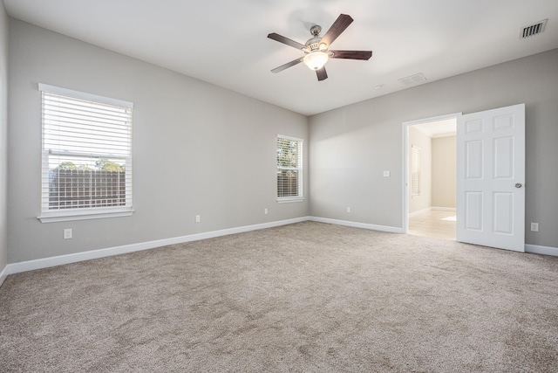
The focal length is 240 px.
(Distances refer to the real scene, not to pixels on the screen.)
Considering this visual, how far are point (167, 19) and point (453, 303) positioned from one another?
4015 mm

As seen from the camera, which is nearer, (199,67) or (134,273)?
(134,273)

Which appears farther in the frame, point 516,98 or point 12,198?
point 516,98

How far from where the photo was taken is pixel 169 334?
1600 mm

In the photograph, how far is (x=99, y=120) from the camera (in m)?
3.26

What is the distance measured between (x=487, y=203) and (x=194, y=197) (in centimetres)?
477

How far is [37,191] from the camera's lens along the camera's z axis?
2.81 m

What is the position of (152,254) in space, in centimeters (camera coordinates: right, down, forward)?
(-179, 96, 337)

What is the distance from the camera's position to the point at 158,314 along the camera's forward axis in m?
1.85

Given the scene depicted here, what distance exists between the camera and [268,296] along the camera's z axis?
2135 millimetres

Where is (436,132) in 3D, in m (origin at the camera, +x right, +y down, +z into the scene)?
(5.26, -1.81, 7.98)

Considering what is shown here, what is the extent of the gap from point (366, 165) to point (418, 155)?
345cm

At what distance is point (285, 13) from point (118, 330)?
3.23m

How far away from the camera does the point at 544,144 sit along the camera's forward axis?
11.1ft

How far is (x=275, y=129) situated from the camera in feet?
18.5

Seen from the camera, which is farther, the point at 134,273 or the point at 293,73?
the point at 293,73

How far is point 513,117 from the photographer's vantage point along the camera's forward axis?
3.49 meters

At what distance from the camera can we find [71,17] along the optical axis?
2.67 m

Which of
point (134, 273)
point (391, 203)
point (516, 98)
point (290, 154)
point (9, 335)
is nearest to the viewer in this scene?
point (9, 335)

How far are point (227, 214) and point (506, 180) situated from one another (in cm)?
458

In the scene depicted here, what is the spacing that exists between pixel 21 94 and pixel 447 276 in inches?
204

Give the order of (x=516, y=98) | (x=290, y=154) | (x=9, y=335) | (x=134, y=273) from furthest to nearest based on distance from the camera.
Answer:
(x=290, y=154), (x=516, y=98), (x=134, y=273), (x=9, y=335)

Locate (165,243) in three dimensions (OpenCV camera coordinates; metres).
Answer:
(-1.83, 0.91, 3.83)
